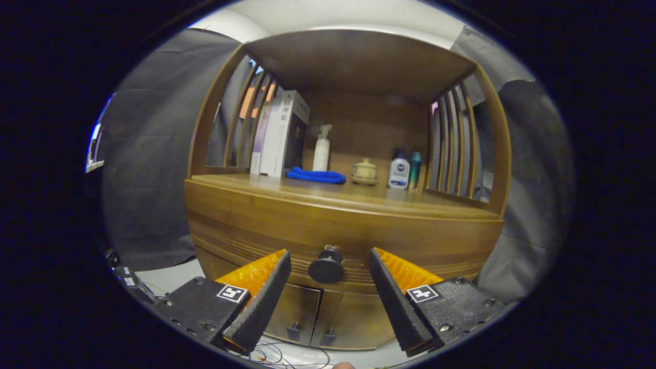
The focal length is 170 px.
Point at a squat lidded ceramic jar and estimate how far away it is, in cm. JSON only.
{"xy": [364, 169], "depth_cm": 44.6}
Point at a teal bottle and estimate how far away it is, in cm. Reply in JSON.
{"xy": [414, 168], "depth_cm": 48.7}
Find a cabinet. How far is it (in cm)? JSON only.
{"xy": [220, 256], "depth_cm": 20.9}
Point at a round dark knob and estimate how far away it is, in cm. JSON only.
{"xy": [326, 268], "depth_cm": 14.8}
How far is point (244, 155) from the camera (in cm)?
38.5
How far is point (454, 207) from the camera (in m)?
0.213
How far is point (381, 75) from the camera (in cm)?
35.5
